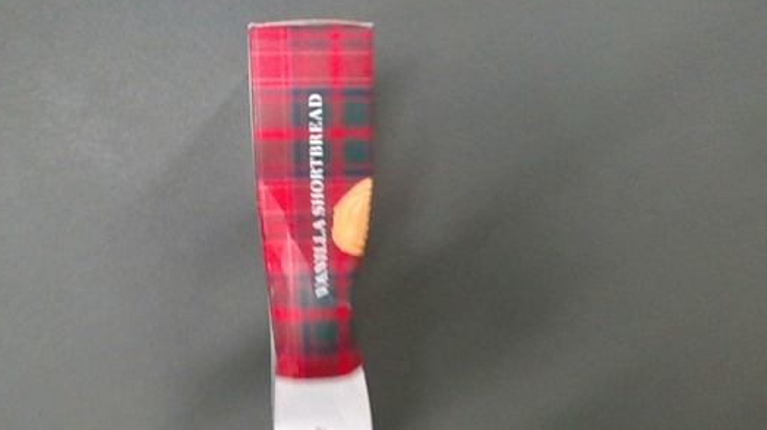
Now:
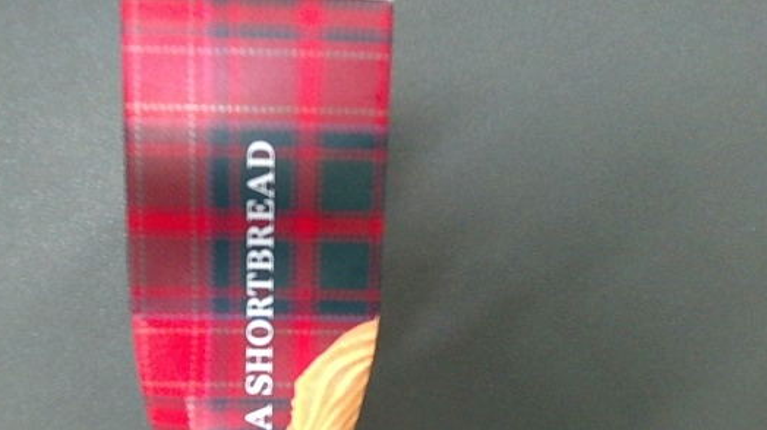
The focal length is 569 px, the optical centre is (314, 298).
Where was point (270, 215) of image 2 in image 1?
[320, 129]
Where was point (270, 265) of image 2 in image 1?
[320, 153]
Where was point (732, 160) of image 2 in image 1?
[591, 113]
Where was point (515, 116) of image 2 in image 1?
[453, 82]
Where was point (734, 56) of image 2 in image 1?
[591, 45]
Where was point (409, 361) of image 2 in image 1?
[382, 245]
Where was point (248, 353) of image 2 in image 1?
[311, 195]
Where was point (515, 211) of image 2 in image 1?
[452, 145]
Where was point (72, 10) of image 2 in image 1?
[165, 7]
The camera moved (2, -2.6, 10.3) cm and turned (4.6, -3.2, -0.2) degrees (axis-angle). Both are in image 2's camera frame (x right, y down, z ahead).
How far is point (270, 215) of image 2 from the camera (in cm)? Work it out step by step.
Match in image 1: (320, 129)
Lens distortion: small
Corrected for the turn = (320, 129) rotated by (-4.6, 3.2, 0.2) degrees = (352, 177)
Disparity in x = 352 - 270 = 82 px
Pixels from centre = 352 - 314 = 38 px
Depth = (focal length × move right - pixels from centre × move ahead) / disparity = (569 × 2 - 38 × 10.3) / 82 = (1138 - 391.4) / 82 = 746.6 / 82 = 9.1 cm
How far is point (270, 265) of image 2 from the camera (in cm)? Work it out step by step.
Match in image 1: (320, 153)
Lens distortion: small
Corrected for the turn = (320, 153) rotated by (-4.6, 3.2, 0.2) degrees = (352, 201)
Disparity in x = 352 - 270 = 82 px
Pixels from centre = 352 - 314 = 38 px
Depth = (focal length × move right - pixels from centre × move ahead) / disparity = (569 × 2 - 38 × 10.3) / 82 = (1138 - 391.4) / 82 = 746.6 / 82 = 9.1 cm
